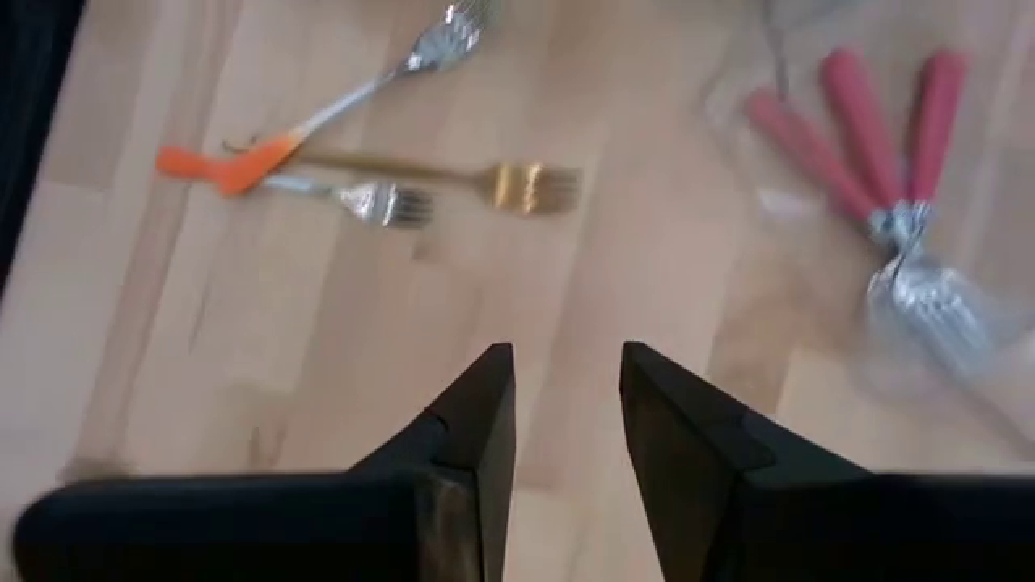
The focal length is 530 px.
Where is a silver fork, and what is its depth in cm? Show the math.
Location: (393, 207)
Opposite edges: (264, 180), (432, 213)
Size in pixels = sqrt((432 - 264)^2 + (213 - 180)^2) = 171 px
True size ≈ 10.4 cm
Distance = focal length * true size / size in pixels = 530 * 10.4 / 171 = 32.2 cm
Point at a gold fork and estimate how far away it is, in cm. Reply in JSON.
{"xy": [526, 188], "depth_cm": 31.2}
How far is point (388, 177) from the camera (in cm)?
31.6
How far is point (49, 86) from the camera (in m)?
0.321
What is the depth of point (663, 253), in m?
0.314
